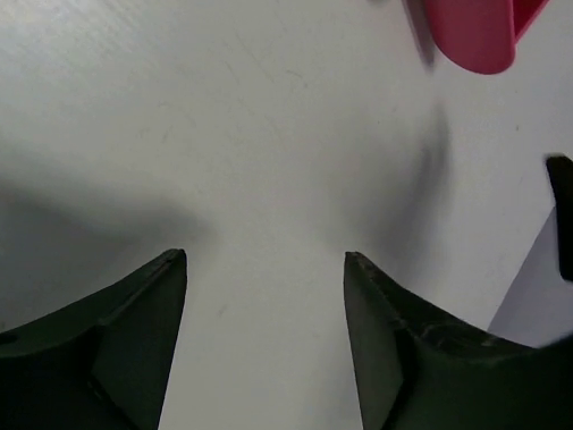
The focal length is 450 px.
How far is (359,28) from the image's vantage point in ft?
0.704

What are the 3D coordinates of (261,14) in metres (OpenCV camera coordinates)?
(-0.010, -0.077, 0.170)

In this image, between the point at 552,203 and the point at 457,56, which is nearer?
the point at 457,56

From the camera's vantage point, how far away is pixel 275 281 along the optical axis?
243 millimetres

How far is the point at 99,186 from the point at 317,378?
0.238m

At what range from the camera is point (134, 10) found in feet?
0.441

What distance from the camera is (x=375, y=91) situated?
0.802 ft

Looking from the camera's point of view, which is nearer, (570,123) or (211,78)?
(211,78)

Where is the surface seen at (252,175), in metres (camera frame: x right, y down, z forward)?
(-0.015, -0.018, 0.200)

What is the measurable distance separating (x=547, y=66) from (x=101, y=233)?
0.466m

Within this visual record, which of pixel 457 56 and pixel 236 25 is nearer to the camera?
pixel 236 25

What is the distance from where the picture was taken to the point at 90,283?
0.160 m

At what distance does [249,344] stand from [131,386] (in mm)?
157

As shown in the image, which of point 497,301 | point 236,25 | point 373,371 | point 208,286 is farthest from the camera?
point 497,301

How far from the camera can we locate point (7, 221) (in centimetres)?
13.1

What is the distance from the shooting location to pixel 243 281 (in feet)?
0.732

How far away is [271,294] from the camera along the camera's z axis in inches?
9.66

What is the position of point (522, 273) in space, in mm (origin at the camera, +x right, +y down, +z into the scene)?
(419, 105, 793)

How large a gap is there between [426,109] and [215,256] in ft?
0.588

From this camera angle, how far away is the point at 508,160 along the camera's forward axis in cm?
47.1

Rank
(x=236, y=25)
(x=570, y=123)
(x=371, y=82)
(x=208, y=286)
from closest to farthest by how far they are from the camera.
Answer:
(x=236, y=25) → (x=208, y=286) → (x=371, y=82) → (x=570, y=123)

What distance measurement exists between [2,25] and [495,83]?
1.167ft

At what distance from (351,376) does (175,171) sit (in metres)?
0.275
